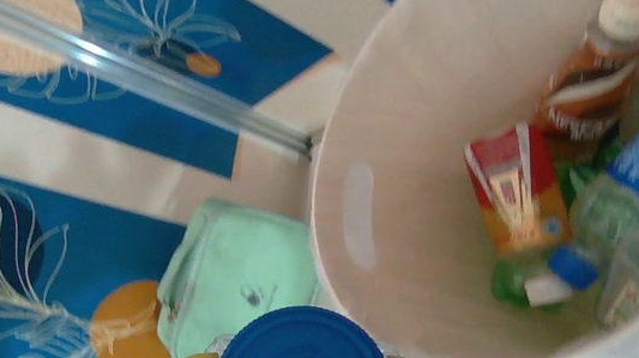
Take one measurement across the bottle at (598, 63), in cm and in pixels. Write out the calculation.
Real span ≈ 4.1 cm
Edge pixels: (574, 51), (631, 80)
Apparent span = √((631 − 574)² + (80 − 51)²) = 64 px
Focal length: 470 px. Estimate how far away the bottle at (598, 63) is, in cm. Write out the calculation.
Depth = focal length × real span ÷ apparent span = 470 × 4.1 ÷ 64 = 30.1 cm
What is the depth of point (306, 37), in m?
0.691
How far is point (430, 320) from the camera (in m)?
0.333
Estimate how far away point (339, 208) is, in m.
0.354
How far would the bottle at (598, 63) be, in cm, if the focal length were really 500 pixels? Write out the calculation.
Depth = focal length × real span ÷ apparent span = 500 × 4.1 ÷ 64 = 32.0 cm
